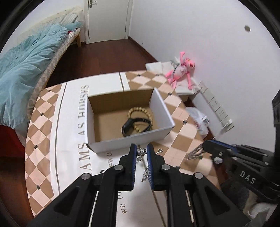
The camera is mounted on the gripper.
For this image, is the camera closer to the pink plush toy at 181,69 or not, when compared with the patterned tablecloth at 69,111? no
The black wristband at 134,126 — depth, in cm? 27.3 centimeters, roughly.
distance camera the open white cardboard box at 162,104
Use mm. 246 millimeters or so.
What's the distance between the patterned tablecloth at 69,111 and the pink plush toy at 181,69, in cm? Looks like 84.3 centimeters.
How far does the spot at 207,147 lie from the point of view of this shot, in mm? Somewhere near 137 millimeters.
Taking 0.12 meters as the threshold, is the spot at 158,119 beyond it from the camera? yes
